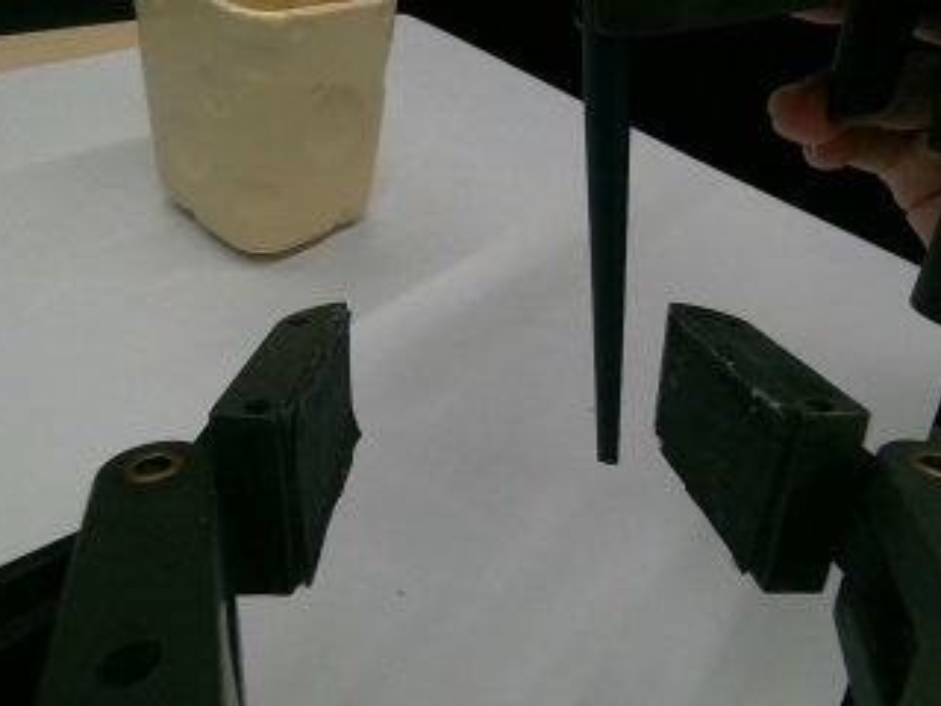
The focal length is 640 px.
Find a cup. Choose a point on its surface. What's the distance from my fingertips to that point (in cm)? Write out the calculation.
Where the fingertips would meet: pixel (519, 395), depth ≈ 11.4 cm
Cup: pixel (263, 66), depth ≈ 22.6 cm
Forward = object depth - fingertip depth = 22.6 - 11.4 = 11.2 cm
Right of the fingertips ≈ -8.1 cm
Down from the fingertips ≈ -11.0 cm
Straight-line distance = √(forward² + right² + down²) = √(11.2² + (-8.1)² + (-11.0)²) = 17.7 cm
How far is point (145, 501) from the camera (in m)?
0.068
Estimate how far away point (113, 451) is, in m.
0.208
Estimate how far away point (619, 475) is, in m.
0.245
